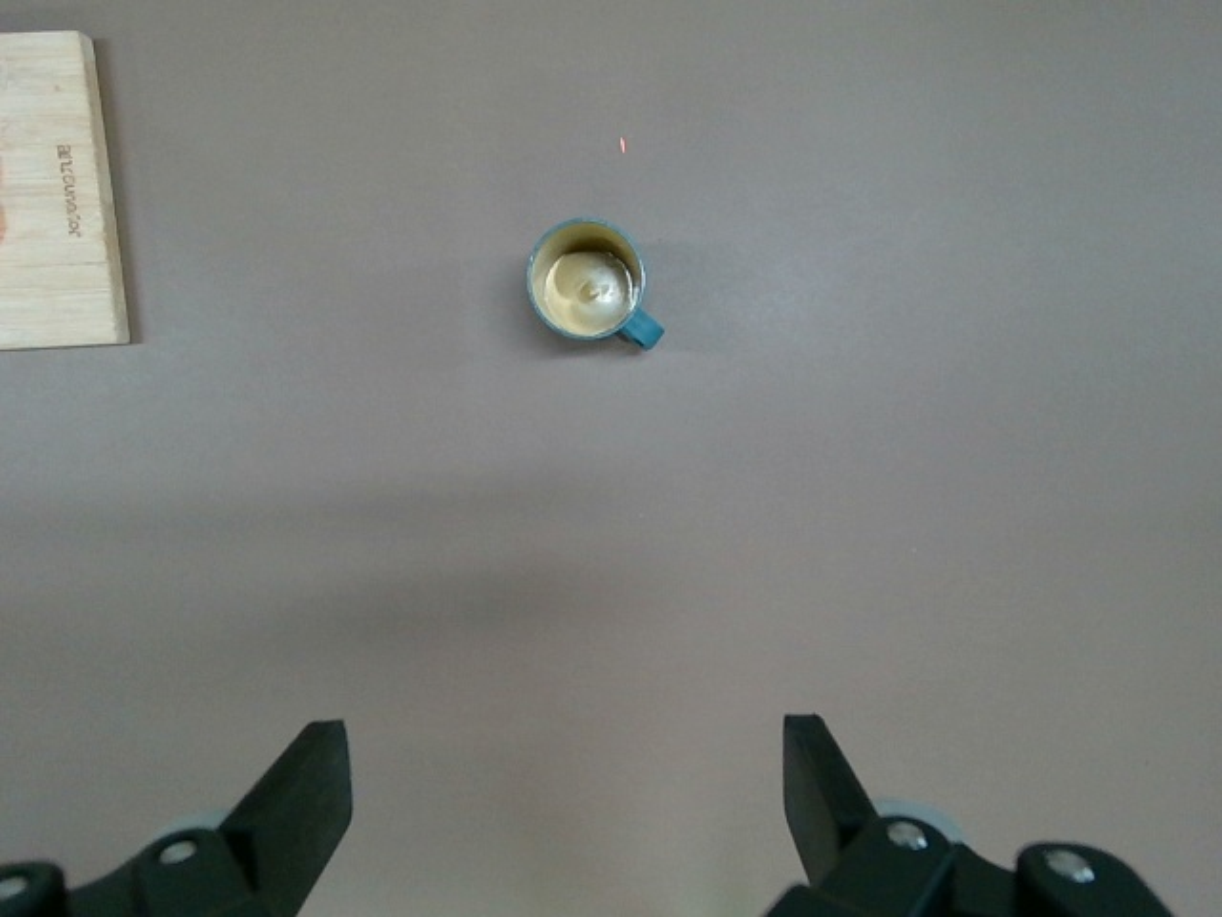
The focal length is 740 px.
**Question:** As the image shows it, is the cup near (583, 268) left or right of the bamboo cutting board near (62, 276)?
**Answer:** right

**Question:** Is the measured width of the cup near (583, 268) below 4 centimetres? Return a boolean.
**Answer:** false

